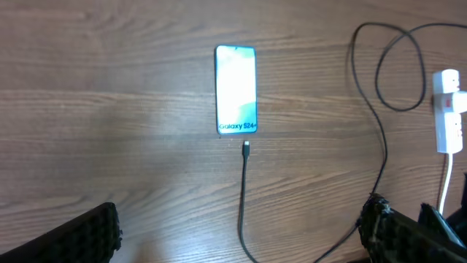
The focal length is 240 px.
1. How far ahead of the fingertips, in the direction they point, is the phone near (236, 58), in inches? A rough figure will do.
Around 15 inches.
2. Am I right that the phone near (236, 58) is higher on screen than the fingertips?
Yes.
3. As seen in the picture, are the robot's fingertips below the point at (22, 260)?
No.
